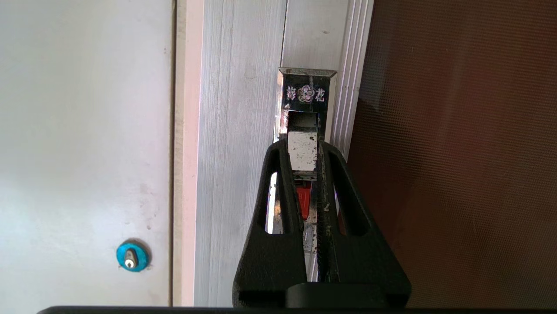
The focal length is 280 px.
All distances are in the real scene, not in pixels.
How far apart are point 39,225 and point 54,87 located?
20.5 centimetres

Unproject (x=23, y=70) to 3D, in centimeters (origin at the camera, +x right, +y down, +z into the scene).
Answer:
(-32.2, -10.8, 35.3)

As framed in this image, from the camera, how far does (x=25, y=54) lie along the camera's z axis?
13.67 inches

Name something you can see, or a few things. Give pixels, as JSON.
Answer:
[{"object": "door", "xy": [456, 152]}]

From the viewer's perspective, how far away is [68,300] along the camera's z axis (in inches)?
17.30

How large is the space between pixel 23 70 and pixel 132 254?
27.4cm

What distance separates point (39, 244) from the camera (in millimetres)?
417

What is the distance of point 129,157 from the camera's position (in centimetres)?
37.0

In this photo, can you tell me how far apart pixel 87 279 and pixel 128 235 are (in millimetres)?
108

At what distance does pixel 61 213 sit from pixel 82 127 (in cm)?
13.7

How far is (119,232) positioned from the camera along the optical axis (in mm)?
402

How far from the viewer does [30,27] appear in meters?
0.34

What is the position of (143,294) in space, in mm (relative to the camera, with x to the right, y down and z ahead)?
(-208, 206, 427)

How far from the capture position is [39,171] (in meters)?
0.39

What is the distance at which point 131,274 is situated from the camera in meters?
0.42
